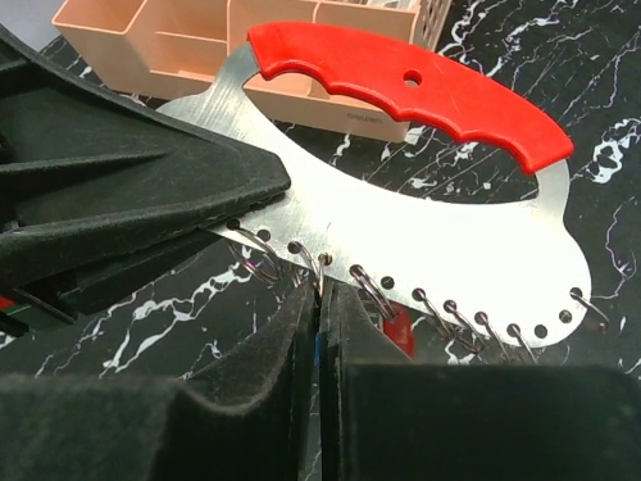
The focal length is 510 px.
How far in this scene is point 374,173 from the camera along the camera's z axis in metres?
0.43

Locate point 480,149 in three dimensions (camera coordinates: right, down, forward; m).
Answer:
(0.136, -0.077, 0.421)

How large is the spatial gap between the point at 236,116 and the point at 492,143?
87mm

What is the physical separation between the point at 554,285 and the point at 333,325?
87 millimetres

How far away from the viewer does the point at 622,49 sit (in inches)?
17.05

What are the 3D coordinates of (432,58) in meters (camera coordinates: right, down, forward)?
(0.040, -0.064, 0.175)

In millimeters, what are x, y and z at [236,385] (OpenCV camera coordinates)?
(-12, 21, 73)

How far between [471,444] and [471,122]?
0.15m

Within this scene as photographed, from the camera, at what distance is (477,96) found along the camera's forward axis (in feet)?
0.56

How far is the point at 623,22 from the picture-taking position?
1.461ft

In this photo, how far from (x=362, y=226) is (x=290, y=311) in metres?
0.05

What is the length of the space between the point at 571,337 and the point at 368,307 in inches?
9.93

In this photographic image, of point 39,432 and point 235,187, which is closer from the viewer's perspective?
point 39,432

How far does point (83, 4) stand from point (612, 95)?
0.49 metres

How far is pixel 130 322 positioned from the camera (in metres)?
0.42

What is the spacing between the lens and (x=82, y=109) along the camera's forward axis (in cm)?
15.4

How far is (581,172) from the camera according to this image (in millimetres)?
393

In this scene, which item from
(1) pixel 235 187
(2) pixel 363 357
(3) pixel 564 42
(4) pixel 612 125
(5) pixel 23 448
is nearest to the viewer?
(5) pixel 23 448

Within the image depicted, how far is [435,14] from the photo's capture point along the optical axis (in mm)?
449

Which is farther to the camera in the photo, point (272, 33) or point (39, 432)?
point (272, 33)

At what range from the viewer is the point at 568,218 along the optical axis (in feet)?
1.25

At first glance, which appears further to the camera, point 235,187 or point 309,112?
point 309,112

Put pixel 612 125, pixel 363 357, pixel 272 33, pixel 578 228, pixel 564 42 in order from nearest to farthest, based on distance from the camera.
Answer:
pixel 363 357 < pixel 272 33 < pixel 578 228 < pixel 612 125 < pixel 564 42
